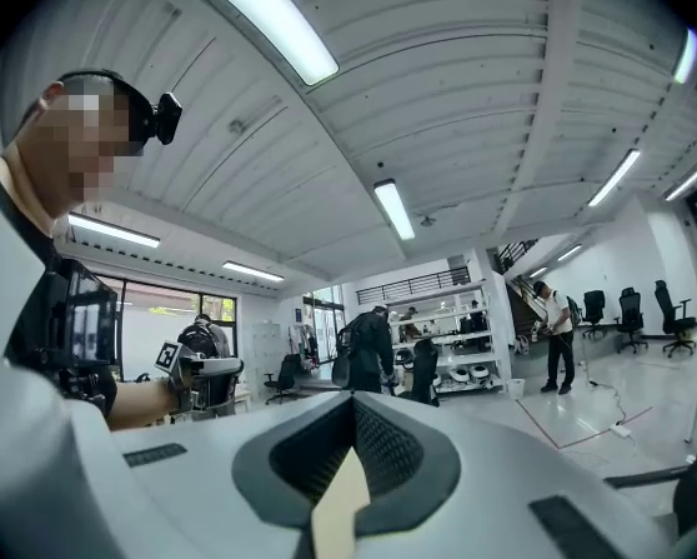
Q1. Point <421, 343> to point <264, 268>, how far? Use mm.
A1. Around 3310 millimeters, point to point.

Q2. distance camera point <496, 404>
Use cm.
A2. Approximately 192.4 centimeters.

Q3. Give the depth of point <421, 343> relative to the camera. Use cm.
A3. Roughly 180.2 centimeters from the viewpoint.

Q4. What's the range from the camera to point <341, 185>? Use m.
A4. Point <341, 185> sits about 2.010 meters away.

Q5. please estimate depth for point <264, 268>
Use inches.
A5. The camera is 148.2 inches from point <264, 268>.

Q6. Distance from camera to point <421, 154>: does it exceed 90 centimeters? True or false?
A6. true

